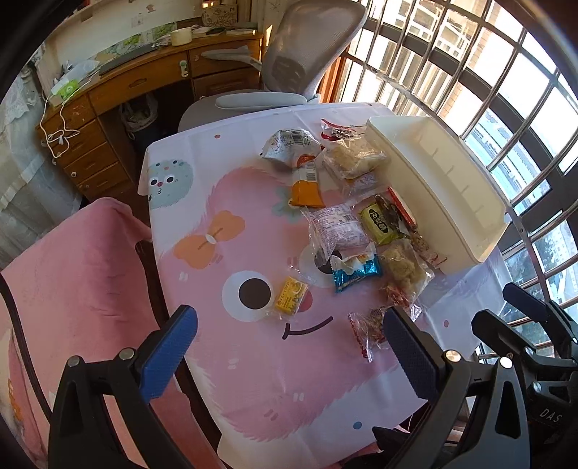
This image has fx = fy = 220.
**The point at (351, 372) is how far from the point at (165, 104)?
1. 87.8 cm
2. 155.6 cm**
2

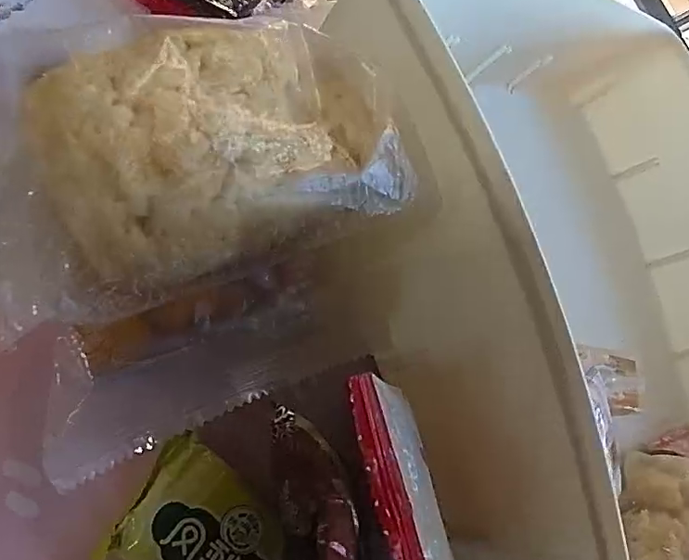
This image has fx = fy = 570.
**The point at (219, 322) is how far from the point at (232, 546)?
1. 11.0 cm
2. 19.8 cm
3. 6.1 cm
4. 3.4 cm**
3

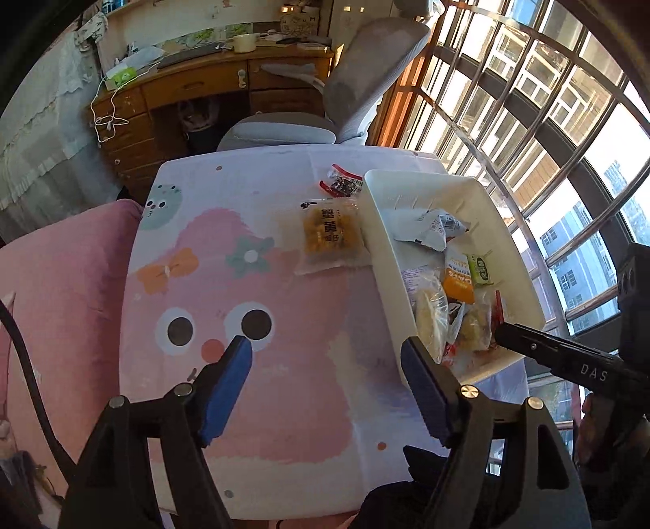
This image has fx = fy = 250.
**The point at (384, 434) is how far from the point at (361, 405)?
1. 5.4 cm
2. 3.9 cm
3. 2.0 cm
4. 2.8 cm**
1

